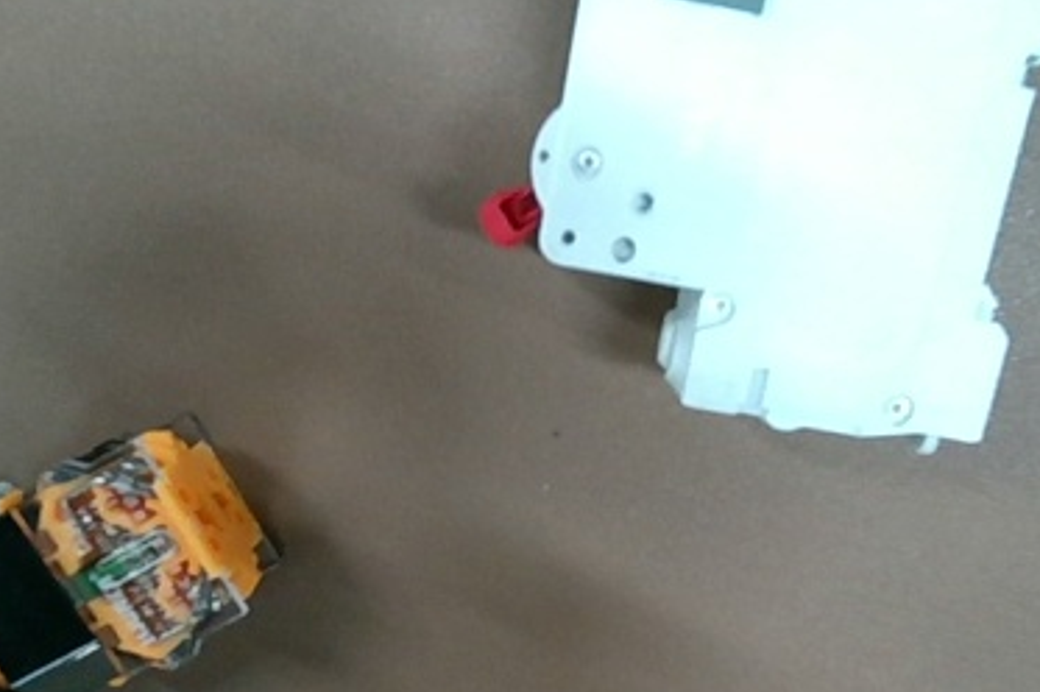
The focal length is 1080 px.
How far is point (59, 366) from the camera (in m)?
0.19
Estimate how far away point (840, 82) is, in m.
0.14
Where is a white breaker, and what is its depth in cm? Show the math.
Position in the image: (779, 140)
Edges: (573, 46), (1013, 170)
Apparent size = √((1013 - 573)² + (170 - 46)²) = 457 px
Real size ≈ 6.0 cm
Depth = focal length · real size / apparent size = 1080 · 6.0 / 457 = 14.2 cm
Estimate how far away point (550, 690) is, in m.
0.20
